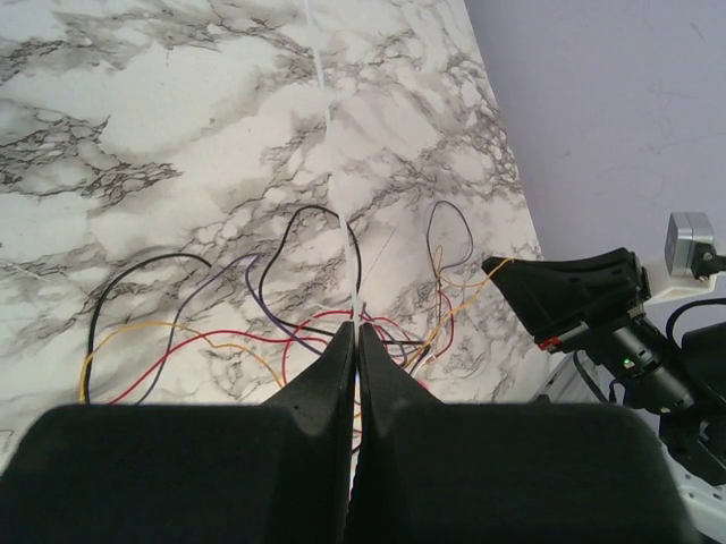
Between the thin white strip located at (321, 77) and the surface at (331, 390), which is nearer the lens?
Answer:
The surface at (331, 390)
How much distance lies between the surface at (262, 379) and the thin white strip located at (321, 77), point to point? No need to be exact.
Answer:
30 cm
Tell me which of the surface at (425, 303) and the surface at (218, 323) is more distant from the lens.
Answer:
The surface at (425, 303)
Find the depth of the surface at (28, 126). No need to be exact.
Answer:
27 cm
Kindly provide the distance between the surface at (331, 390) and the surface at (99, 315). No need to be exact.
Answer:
25 cm
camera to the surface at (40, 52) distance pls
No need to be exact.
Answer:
28 cm
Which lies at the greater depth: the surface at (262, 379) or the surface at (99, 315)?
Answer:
The surface at (262, 379)
